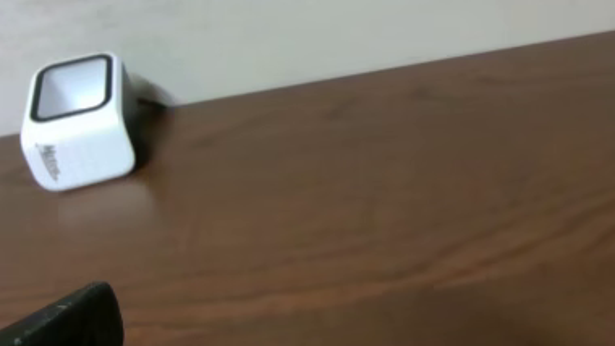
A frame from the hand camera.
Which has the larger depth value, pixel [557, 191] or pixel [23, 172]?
pixel [23, 172]
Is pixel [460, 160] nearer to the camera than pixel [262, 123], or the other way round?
pixel [460, 160]
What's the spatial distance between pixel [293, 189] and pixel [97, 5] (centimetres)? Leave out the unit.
30.4
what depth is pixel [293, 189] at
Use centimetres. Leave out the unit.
43.4
